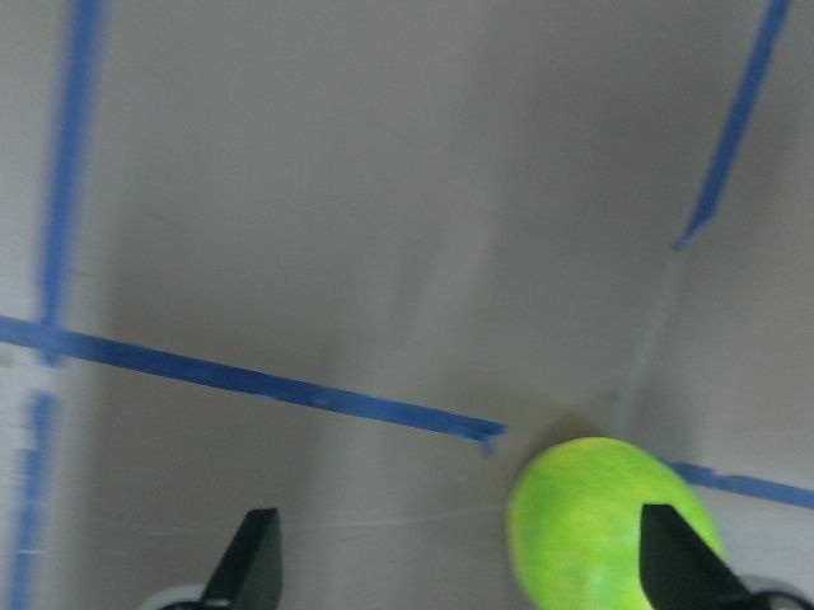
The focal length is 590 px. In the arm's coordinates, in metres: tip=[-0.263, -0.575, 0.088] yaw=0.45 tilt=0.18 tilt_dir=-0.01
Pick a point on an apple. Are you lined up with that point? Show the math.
Apple: at (578, 498)
Going straight down, the gripper lands at: (405, 402)
Offset right in the image ≈ 0.061 m
Offset up in the image ≈ -0.032 m
Image right, in the arm's axes = (cos(yaw), sin(yaw)) = (cos(0.45), sin(0.45)) = (0.900, 0.435)
Image up, in the arm's axes = (-sin(yaw), cos(yaw)) = (-0.435, 0.900)
Move = offset right × image right + offset up × image up = 0.061 × (0.900, 0.435) + (-0.032) × (-0.435, 0.900) = (0.069, -0.002) m
New position = tip + move = (-0.263, -0.575) + (0.069, -0.002) = (-0.194, -0.577) m
Length of the move = √(0.069² + (-0.002)²) = 0.069 m
Lined up (within 0.02 m)? 0.069 ≥ 0.02, so no
